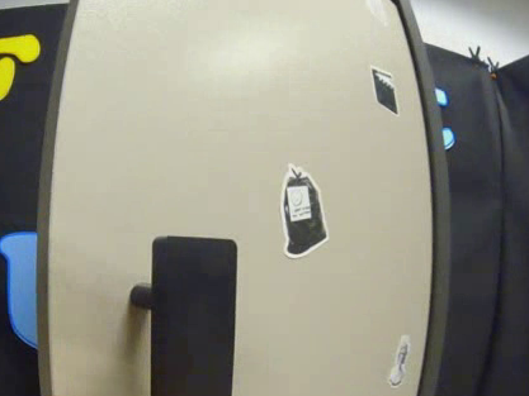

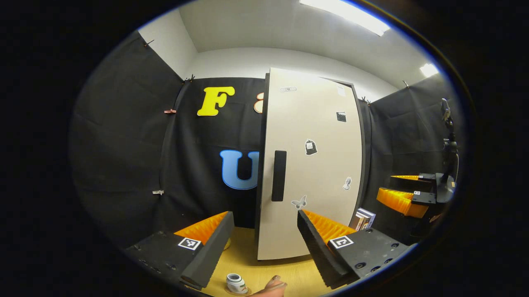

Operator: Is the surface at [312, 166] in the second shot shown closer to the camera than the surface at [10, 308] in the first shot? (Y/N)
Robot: Y
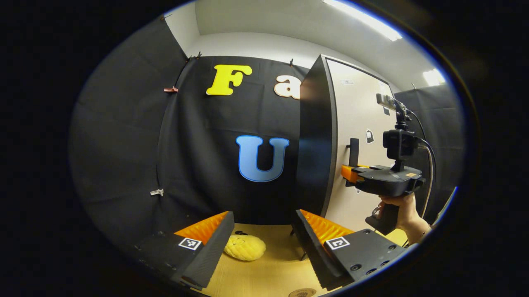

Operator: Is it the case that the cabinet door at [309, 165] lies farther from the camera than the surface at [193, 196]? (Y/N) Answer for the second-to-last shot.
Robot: N
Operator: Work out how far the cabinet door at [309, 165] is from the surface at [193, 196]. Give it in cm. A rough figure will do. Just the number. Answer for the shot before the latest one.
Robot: 90
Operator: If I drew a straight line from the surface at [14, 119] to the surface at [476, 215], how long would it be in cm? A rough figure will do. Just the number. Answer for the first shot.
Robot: 116
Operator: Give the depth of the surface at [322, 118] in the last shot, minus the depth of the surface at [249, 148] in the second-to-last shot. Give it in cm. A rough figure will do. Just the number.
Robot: -51
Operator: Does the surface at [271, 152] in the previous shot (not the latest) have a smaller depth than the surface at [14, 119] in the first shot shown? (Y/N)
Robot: Y
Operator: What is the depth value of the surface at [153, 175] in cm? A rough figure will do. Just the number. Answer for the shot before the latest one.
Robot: 72
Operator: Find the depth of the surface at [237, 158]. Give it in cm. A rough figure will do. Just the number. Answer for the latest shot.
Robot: 75
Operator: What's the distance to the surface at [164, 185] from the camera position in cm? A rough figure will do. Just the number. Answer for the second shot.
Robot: 82
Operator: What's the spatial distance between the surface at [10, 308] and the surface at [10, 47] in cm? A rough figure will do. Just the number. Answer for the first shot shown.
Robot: 65
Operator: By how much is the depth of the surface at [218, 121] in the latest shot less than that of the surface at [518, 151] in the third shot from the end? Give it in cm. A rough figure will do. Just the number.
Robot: 29
